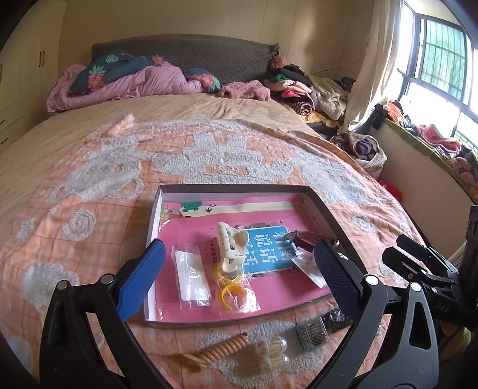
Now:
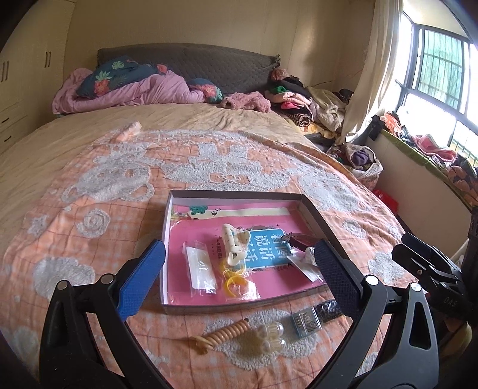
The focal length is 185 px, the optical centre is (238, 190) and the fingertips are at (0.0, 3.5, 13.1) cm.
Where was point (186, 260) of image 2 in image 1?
[175, 267]
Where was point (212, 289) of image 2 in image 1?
[205, 301]
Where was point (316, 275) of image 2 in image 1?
[323, 279]
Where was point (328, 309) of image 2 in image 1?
[337, 318]
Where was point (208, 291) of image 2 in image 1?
[200, 304]
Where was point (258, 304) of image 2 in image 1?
[258, 317]
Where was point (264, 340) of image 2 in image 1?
[265, 358]
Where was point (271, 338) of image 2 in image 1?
[272, 356]
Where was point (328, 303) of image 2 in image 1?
[337, 311]
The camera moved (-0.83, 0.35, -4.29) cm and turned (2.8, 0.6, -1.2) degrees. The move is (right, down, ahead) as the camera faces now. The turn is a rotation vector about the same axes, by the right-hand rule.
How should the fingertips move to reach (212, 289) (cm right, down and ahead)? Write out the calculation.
Match in image 1: (205, 301)
Lens distortion: too large to triangulate
Estimated depth: about 21.9 cm
Right of the camera: about -3.4 cm
Down from the camera: about 13.2 cm
From the fingertips = (right, down, depth) - fingertips = (-3.4, 13.2, 21.9) - (0.0, 3.5, 13.1) = (-3.4, 9.7, 8.8) cm
Between the fingers? no
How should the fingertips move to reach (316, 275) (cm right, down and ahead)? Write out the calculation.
Match in image 1: (323, 279)
Lens distortion: too large to triangulate
Estimated depth: about 25.9 cm
Right of the camera: about 12.7 cm
Down from the camera: about 13.8 cm
From the fingertips = (right, down, depth) - fingertips = (12.7, 13.8, 25.9) - (0.0, 3.5, 13.1) = (12.7, 10.3, 12.8) cm
Between the fingers? no
